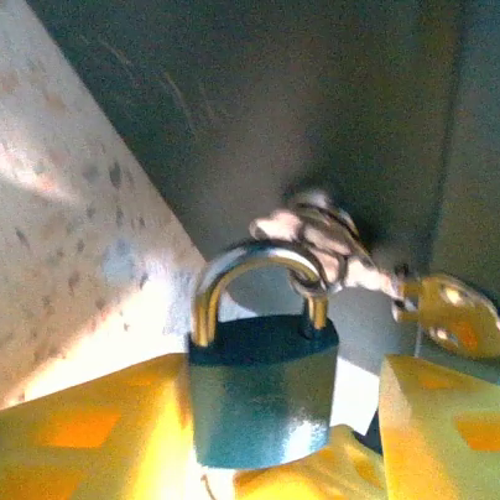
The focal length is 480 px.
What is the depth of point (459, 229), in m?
0.06
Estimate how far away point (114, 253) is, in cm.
9.9
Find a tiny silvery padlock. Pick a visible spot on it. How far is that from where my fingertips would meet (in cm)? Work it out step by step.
Where the fingertips would meet: at (286, 379), depth ≈ 9.3 cm
Tiny silvery padlock: at (261, 370), depth ≈ 8.0 cm
Forward = object depth − fingertip depth = 8.0 − 9.3 = -1.3 cm
Right of the fingertips ≈ -0.4 cm
Down from the fingertips ≈ -0.6 cm
Distance = √(forward² + right² + down²) = √((-1.3)² + (-0.4)² + (-0.6)²) = 1.5 cm
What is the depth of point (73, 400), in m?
0.07
